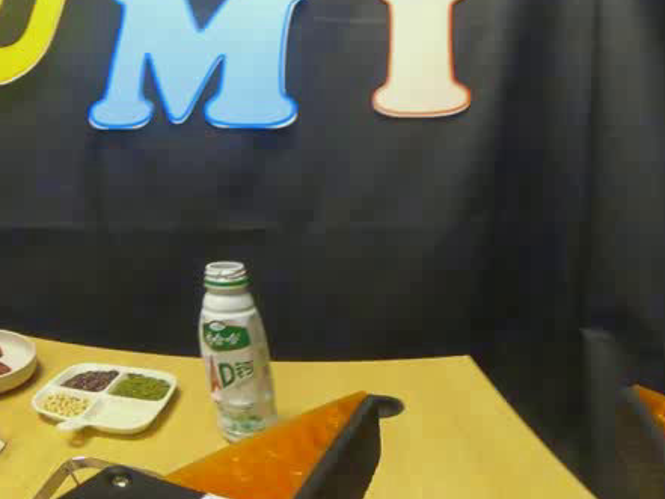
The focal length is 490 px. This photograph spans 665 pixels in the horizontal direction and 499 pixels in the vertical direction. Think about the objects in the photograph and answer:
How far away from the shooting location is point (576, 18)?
0.795 m

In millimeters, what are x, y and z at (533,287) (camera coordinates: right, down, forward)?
(356, 83, 836)

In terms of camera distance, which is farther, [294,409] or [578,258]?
[578,258]

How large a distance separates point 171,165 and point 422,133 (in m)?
0.435

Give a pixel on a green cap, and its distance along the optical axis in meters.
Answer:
(223,275), 0.441 meters

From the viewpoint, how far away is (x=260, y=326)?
453mm

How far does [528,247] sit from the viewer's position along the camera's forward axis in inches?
32.89

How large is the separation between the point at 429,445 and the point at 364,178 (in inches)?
20.80

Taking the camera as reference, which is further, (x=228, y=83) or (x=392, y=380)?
(x=228, y=83)

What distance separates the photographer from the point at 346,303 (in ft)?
2.688

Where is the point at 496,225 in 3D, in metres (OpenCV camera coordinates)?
(0.286, -0.047, 0.831)

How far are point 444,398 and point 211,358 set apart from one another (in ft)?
0.824

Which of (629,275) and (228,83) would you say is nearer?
(629,275)

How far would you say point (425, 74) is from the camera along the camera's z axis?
0.815 metres

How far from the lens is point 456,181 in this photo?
825mm

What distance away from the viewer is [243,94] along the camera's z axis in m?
0.790

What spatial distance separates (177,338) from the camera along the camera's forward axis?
2.616 feet

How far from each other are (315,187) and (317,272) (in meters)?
0.156
